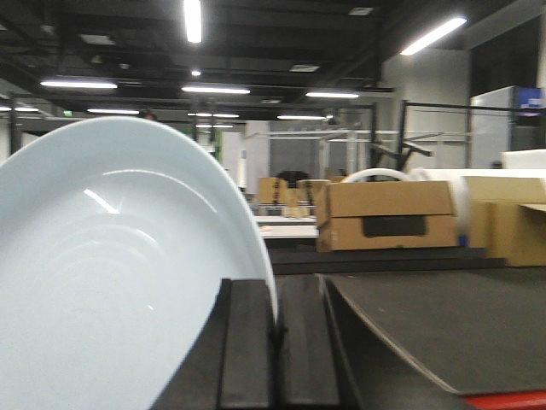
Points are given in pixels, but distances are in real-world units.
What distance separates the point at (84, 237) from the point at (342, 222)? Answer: In the real scene, the point at (84, 237) and the point at (342, 222) are separated by 1370 millimetres, point to point.
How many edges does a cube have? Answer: A cube has twelve edges.
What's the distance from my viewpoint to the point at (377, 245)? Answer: The point at (377, 245) sits 1504 millimetres from the camera.
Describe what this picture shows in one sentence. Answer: A smooth white, round dish-like object is seen close up at the gripper, with a dark tabletop, brown boxes and bright ceiling lights in a large indoor workspace behind it.
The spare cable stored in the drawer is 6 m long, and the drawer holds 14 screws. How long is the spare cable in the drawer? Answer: 6 m
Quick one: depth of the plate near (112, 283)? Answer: The plate near (112, 283) lies at roughly 167 millimetres from the camera.
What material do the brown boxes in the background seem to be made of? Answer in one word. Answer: Cardboard
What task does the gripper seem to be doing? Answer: Holding a white, round dish-like object
